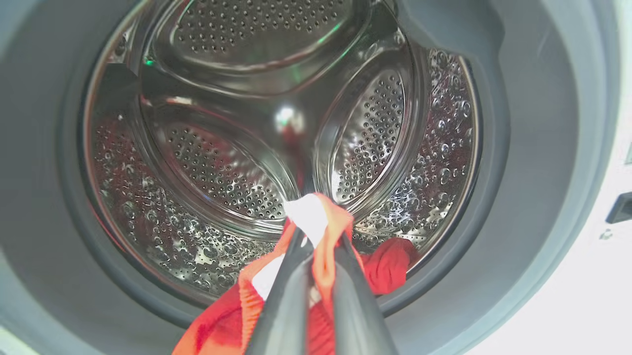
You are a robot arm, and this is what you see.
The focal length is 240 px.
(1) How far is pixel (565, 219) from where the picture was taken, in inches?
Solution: Close to 5.1 inches.
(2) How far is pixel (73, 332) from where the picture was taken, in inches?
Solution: Close to 5.1 inches.
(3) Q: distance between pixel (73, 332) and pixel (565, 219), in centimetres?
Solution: About 29.1 centimetres, straight-line.
